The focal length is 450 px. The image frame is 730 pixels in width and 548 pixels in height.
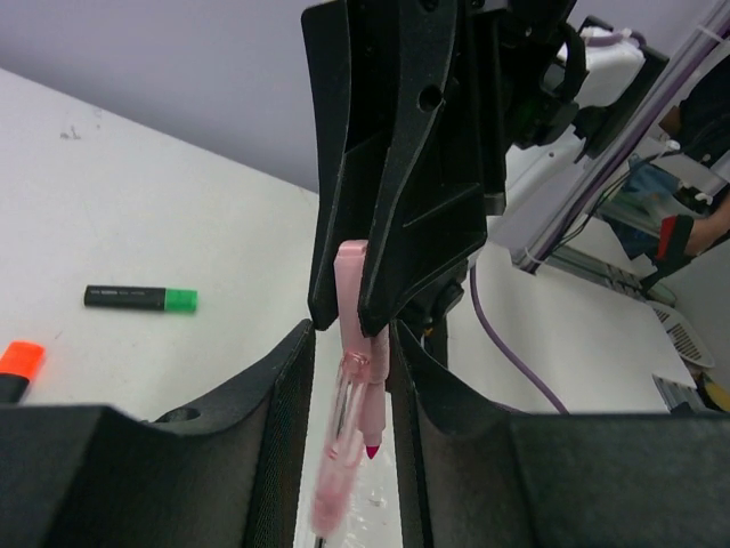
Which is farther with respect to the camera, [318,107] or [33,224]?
[33,224]

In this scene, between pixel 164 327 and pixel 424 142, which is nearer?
pixel 424 142

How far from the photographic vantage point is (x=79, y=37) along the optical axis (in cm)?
66.0

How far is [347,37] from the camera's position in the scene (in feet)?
0.536

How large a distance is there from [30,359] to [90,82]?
20.84 inches

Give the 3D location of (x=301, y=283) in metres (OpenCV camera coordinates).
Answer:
(-0.091, 0.008, 0.575)

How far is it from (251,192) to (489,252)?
1.405 feet

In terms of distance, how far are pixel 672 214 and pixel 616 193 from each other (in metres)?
0.159

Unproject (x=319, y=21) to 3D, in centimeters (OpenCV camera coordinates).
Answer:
(-2.0, -9.8, 16.8)

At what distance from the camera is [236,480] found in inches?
2.69

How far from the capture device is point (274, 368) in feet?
0.327

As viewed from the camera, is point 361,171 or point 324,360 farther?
point 324,360

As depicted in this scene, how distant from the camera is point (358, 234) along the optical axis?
16.5cm

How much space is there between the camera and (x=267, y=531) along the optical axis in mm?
87

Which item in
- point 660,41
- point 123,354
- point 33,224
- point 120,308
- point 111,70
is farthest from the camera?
point 111,70

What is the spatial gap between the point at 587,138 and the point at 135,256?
52.6 cm

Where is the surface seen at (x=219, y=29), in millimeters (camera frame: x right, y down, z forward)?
(-221, -359, 638)

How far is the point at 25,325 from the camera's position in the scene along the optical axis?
398 mm

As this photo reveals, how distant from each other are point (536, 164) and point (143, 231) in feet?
1.515

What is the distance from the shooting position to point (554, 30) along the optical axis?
0.745 feet

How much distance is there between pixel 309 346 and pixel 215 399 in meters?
0.044

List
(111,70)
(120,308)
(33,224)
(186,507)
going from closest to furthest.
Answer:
(186,507) < (120,308) < (33,224) < (111,70)

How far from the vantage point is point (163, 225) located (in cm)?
55.5
